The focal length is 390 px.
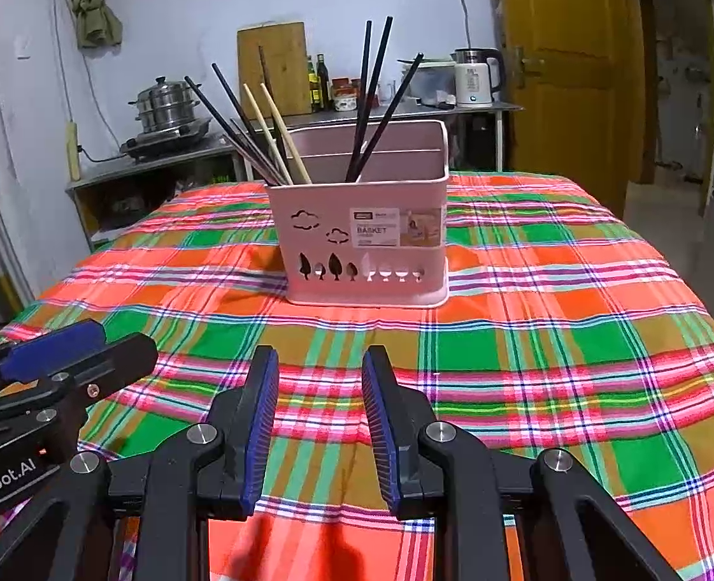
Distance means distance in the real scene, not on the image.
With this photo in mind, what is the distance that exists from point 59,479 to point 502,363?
0.262 m

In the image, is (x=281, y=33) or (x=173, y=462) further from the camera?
(x=281, y=33)

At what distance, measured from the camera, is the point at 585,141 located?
1599mm

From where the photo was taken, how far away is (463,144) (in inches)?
70.02

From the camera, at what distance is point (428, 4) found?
4.894 ft

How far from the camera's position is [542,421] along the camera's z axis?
0.703 feet

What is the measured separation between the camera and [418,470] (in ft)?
0.246

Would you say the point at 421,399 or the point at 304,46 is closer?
the point at 421,399

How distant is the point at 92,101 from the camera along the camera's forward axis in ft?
4.362

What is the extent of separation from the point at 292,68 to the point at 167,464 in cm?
179.1

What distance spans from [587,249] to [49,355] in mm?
463

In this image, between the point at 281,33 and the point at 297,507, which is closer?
the point at 297,507

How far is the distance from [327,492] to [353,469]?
0.79 inches

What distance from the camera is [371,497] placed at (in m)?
0.187

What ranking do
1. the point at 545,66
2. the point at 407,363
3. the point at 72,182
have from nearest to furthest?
the point at 407,363
the point at 72,182
the point at 545,66

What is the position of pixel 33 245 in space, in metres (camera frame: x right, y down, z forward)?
(-1.149, -0.137, 1.044)

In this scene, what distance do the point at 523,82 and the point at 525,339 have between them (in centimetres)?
158.1

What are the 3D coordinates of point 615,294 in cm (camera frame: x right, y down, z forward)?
(23.5, 0.8, 29.9)

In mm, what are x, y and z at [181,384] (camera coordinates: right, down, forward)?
(-130, 73, 269)

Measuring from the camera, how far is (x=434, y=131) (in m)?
0.334

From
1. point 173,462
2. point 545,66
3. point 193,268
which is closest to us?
point 173,462

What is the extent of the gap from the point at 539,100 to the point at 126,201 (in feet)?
6.093

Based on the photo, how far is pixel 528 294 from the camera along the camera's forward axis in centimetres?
32.1
